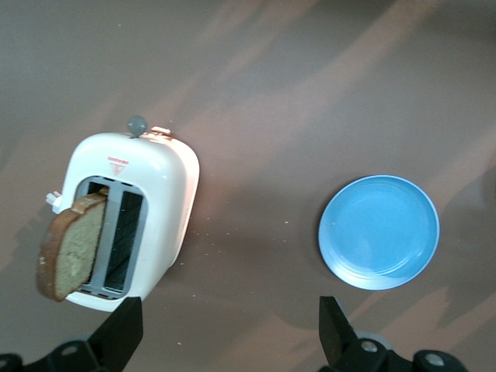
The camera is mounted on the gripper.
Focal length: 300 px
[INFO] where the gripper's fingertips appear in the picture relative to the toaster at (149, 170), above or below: below
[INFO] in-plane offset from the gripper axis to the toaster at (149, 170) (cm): left by 10.7; up by 6.8
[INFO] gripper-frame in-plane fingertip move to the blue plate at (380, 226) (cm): right by 23.4; down by 3.3
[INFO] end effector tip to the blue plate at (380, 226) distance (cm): 42.5
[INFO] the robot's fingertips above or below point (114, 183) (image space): below
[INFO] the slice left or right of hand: left
